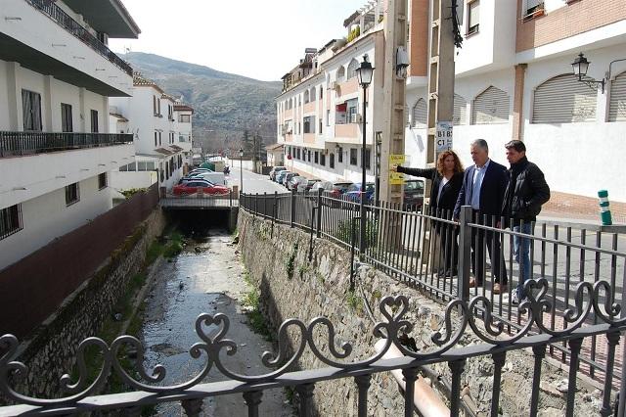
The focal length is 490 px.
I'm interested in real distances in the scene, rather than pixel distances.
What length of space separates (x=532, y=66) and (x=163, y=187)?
23534mm

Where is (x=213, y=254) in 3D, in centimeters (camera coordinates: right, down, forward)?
(-496, 232, 2433)

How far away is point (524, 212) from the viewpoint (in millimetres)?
5633

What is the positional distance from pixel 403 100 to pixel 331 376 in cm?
843

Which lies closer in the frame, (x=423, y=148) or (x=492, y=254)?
(x=492, y=254)

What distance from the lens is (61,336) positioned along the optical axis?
949 cm

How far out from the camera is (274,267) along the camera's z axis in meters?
14.1

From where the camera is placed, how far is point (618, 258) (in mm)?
7023

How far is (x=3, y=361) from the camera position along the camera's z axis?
1.51 metres

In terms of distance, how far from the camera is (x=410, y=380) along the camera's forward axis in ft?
6.68

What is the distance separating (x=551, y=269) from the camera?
7.04 m

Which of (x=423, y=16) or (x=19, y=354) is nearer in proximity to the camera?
(x=19, y=354)

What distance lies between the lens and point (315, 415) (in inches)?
335

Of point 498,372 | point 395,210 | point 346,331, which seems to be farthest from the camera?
point 346,331

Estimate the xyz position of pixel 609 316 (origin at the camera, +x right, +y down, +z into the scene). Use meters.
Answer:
(1.53, 0.56, 2.52)

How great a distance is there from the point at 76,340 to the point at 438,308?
8320 mm

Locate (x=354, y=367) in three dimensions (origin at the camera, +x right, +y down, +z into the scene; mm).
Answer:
(166, 636, 1949)

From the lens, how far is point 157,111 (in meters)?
41.1

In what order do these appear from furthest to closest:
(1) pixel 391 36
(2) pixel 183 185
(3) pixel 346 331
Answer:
(2) pixel 183 185 → (1) pixel 391 36 → (3) pixel 346 331

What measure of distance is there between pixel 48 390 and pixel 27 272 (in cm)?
212

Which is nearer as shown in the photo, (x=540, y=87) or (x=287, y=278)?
(x=287, y=278)

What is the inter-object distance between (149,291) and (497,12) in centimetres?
1570

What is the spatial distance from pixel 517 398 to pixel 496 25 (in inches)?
614
